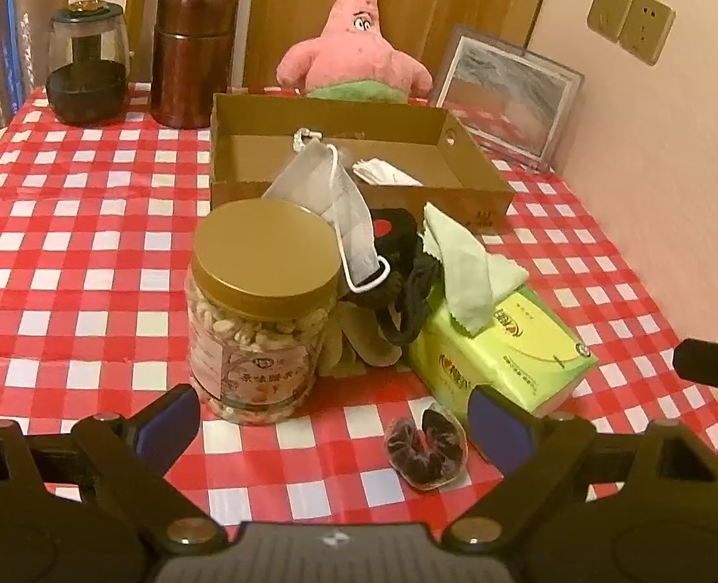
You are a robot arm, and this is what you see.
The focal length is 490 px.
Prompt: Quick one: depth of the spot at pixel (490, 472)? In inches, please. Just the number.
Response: 13.8

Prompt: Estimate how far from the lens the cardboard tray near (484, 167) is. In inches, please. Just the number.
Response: 23.0

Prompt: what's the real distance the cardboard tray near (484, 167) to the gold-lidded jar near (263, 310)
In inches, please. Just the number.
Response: 16.4

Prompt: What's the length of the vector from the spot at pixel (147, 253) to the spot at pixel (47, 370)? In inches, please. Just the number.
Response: 6.3

